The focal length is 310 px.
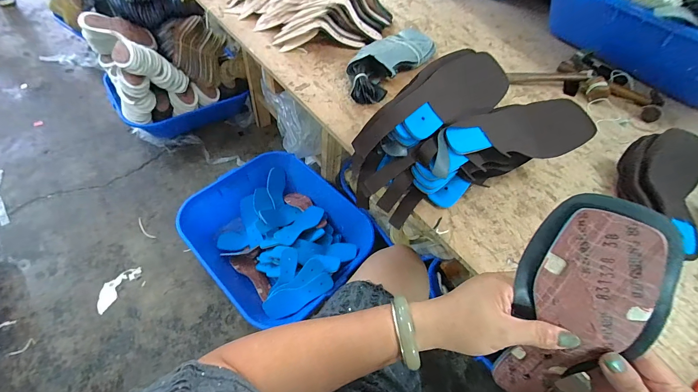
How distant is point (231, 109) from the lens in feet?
5.023

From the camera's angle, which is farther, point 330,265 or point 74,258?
point 74,258

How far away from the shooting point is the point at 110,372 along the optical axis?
0.932 m

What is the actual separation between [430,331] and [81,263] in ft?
4.337

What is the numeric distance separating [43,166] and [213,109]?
740 mm

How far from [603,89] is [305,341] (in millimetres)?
824

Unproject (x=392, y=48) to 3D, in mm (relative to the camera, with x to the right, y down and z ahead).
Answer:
(101, -340, 716)

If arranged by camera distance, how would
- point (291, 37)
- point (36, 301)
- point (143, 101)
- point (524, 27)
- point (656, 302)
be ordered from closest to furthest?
point (656, 302) < point (291, 37) < point (524, 27) < point (36, 301) < point (143, 101)

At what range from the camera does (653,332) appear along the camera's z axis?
256 mm

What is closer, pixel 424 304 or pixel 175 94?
pixel 424 304

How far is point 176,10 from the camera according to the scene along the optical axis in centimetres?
129.8

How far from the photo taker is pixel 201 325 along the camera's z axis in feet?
3.385

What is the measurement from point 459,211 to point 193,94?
1319 mm

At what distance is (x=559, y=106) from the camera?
1.730 feet

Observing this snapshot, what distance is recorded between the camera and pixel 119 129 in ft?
4.903

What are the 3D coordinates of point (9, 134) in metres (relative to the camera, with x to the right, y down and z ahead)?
(-1.570, -0.283, 1.441)

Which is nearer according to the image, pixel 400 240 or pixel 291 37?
pixel 291 37

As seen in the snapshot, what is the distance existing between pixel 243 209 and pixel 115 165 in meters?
0.665

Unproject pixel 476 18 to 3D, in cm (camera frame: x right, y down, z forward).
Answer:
(38.6, -53.9, 94.4)

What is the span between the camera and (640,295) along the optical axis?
24.6 centimetres

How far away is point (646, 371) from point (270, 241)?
975mm

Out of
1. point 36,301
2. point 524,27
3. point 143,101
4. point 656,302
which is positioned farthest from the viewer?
point 143,101

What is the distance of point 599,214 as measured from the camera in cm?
24.7
